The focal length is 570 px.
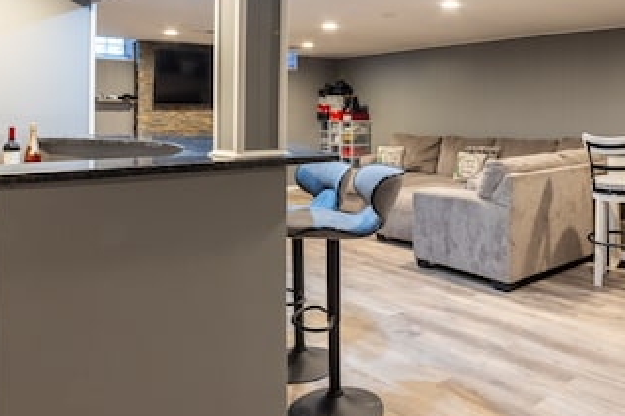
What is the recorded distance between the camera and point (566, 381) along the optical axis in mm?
2681

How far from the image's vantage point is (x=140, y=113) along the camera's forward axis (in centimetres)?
774

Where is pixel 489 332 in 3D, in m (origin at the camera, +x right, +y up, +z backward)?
(1.06, -0.72, -3.32)

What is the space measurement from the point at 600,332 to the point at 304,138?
6283 millimetres

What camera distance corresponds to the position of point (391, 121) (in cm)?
845

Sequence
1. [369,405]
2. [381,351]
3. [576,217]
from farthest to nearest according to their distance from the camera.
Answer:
[576,217]
[381,351]
[369,405]

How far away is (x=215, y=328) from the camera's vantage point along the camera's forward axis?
1.90 m

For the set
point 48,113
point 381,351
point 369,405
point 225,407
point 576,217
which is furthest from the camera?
point 576,217

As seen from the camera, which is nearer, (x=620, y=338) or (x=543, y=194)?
(x=620, y=338)

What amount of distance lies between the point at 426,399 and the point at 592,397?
75 cm

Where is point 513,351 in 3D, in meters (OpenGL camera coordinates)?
(1.09, -0.77, -3.03)

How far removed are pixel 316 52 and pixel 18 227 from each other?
734 centimetres

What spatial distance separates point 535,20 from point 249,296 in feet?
15.1

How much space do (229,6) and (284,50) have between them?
24cm

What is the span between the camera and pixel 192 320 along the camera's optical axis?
1853 millimetres

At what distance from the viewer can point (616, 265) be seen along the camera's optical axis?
4507 mm

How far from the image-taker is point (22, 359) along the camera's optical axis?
160cm

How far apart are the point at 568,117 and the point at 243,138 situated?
515 cm

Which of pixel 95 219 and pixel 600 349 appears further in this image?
pixel 600 349

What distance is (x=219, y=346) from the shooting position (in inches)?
75.5

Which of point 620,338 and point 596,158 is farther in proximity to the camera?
point 596,158

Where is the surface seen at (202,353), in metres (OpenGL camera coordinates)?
(-0.33, -0.44, -1.89)

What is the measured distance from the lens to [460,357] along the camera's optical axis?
3.00m
